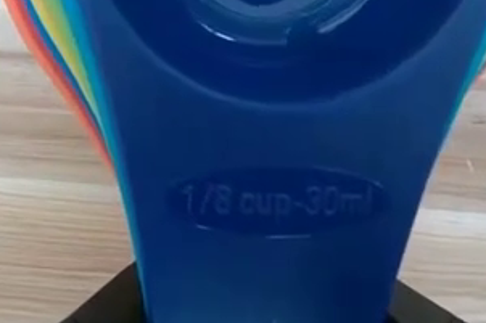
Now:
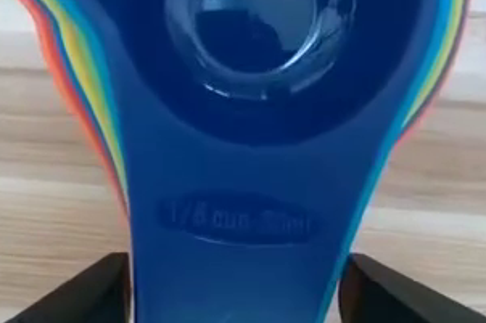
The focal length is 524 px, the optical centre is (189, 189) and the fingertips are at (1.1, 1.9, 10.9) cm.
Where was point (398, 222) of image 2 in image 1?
[479, 228]
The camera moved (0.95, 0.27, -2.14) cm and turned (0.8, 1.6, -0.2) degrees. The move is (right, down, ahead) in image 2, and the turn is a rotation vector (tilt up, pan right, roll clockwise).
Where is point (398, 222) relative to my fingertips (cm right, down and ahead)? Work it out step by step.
Match in image 1: (479, 228)
Lens distortion: small
Without the rotation = (479, 228) rotated by (-0.8, -1.6, 0.2) degrees = (460, 236)
Disparity in x = 460 - 398 = 62 px
Pixels from centre = 460 - 189 = 271 px
Depth = (focal length × move right - pixels from centre × move ahead) / disparity = (524 × 0.95 - 271 × (-2.14)) / 62 = (497.8 - (-579.94)) / 62 = 1077.74 / 62 = 17.4 cm
Right of the camera = (x - centre x) × depth / focal length = (398 - 189) × 17.4 / 524 = 6.9 cm
Down from the camera = (y - centre y) × depth / focal length = (222 - 189) × 17.4 / 524 = 1.1 cm
Offset = (right, down, depth) - fingertips = (6.9, 1.1, 17.4) - (1.1, 1.9, 10.9) = (5.8, -0.8, 6.5) cm
Would the fingertips close on that exact spot? no
